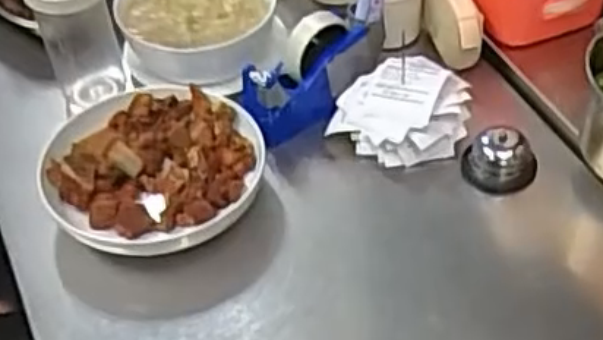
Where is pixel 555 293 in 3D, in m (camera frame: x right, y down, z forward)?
(0.259, 0.126, 0.869)

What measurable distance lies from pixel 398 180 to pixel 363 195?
0.05 metres

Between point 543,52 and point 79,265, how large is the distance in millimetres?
609

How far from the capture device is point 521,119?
0.99 m

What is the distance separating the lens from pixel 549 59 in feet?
3.62

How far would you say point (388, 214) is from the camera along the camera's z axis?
911 millimetres

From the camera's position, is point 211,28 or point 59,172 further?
point 211,28

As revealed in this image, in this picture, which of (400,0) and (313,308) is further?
(400,0)

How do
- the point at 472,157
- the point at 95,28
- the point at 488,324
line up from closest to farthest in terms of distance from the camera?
the point at 488,324
the point at 472,157
the point at 95,28

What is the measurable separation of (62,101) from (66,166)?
0.18 meters

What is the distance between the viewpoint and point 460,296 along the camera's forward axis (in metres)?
0.86

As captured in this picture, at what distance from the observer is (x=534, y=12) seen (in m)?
1.03

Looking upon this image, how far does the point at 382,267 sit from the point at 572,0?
0.40m

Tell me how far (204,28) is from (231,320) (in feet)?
1.20

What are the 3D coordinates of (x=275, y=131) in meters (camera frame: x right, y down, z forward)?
(-0.028, -0.043, 1.007)

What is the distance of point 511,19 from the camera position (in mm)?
1046

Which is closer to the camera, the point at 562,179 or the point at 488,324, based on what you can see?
the point at 488,324

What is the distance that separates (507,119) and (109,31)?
0.47 metres

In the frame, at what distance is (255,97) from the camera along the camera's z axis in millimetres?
959

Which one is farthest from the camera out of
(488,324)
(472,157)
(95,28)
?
(95,28)

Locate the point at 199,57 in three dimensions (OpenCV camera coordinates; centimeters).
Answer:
(-11.2, -12.4, 100.9)

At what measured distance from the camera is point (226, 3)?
1.07 m

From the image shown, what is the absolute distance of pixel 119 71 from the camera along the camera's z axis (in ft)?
3.55
